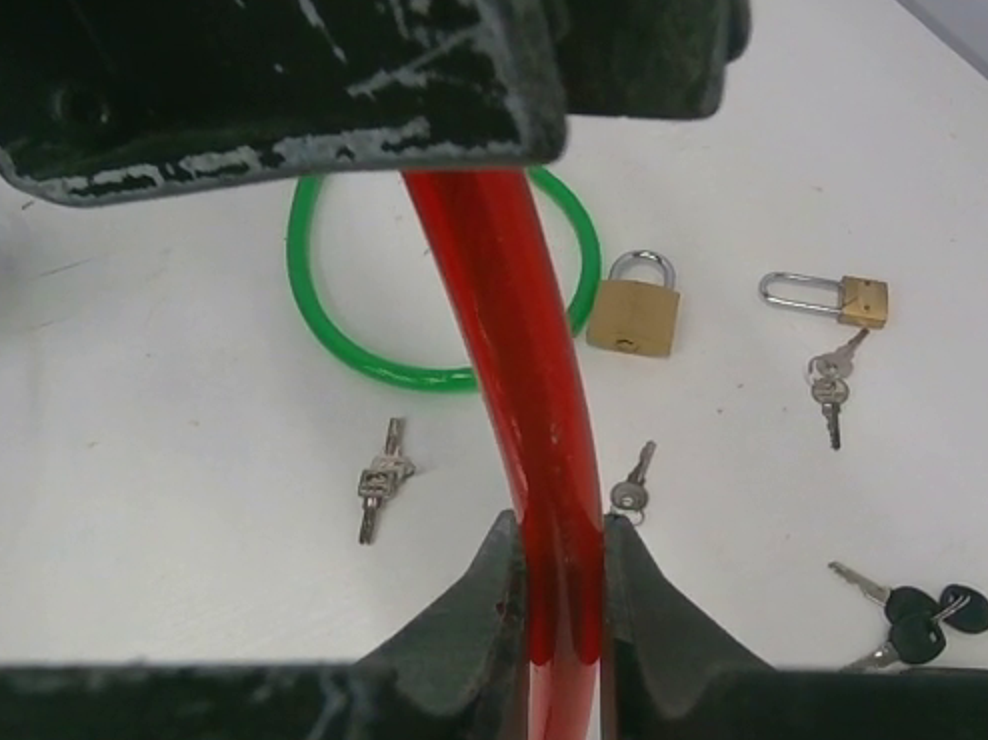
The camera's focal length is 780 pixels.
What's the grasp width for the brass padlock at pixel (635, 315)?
1.8 inches.

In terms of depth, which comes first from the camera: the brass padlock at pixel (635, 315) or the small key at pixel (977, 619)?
The small key.

